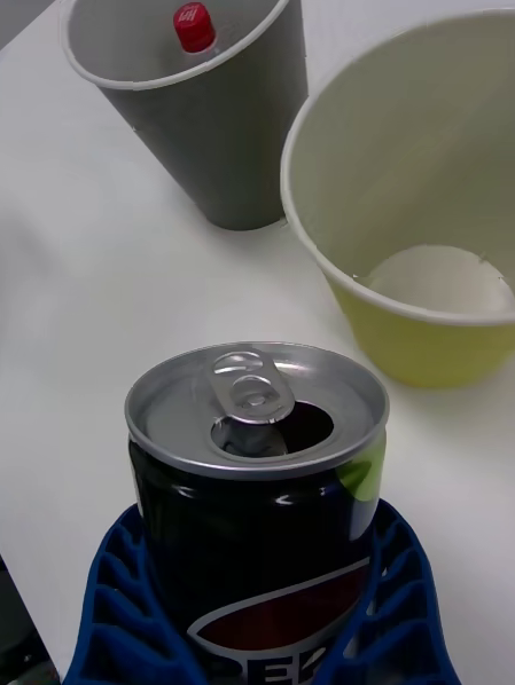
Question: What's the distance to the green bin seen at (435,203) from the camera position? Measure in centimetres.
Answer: 41.9 centimetres

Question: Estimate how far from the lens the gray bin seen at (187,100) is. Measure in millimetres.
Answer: 345 millimetres

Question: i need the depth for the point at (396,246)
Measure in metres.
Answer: 0.470 metres

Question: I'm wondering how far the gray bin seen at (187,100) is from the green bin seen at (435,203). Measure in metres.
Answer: 0.236 metres

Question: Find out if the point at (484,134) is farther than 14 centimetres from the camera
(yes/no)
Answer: yes

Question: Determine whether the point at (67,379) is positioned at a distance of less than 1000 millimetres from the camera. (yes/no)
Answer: yes

